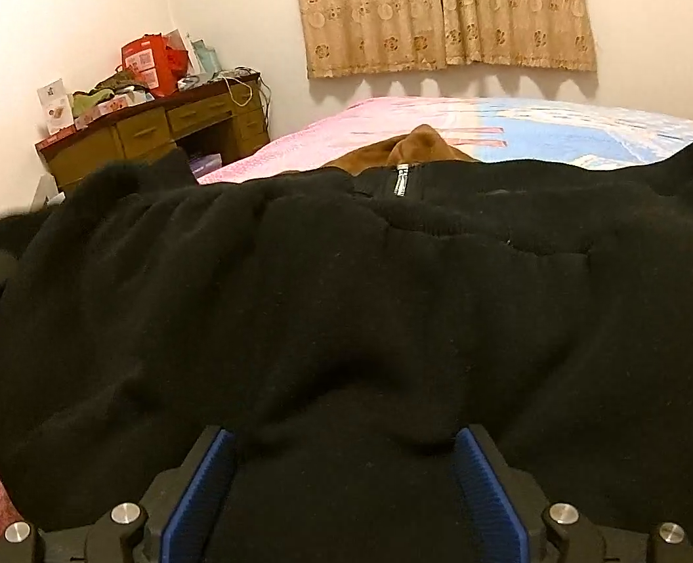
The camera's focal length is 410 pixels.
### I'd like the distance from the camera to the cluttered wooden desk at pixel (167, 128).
147.5 centimetres.

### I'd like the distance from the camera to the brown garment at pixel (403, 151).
24.7 centimetres.

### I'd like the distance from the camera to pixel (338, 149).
57.3 centimetres.

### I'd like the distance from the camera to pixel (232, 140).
193.5 centimetres.

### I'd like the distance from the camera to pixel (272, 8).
182.5 centimetres.

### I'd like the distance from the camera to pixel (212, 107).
173.8 centimetres.

